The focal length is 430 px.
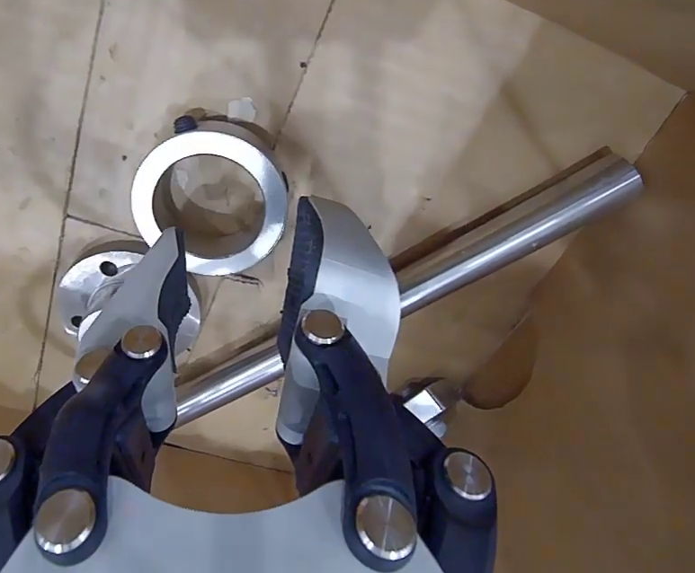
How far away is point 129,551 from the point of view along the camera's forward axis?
6.1 centimetres

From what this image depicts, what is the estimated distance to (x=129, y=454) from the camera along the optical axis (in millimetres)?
72

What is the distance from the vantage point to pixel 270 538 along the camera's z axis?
0.220 ft

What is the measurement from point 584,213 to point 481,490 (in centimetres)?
13.7

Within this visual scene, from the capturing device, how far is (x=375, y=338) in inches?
3.88

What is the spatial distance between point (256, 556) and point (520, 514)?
0.15m

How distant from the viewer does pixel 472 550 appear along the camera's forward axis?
75mm

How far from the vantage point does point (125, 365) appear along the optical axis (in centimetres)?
7.6

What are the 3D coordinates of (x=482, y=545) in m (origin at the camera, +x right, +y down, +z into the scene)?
(0.020, 0.040, 0.076)

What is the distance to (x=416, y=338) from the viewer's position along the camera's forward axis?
0.712ft

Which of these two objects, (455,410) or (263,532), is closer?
(263,532)

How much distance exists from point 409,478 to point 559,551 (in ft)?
0.43

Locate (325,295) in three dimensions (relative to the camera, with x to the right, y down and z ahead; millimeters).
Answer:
(-6, 2, 96)

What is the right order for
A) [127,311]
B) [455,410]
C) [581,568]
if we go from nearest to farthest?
[127,311] < [581,568] < [455,410]

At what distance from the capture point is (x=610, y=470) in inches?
6.51

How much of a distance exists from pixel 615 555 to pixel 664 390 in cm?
5.3

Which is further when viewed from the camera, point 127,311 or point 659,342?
point 659,342
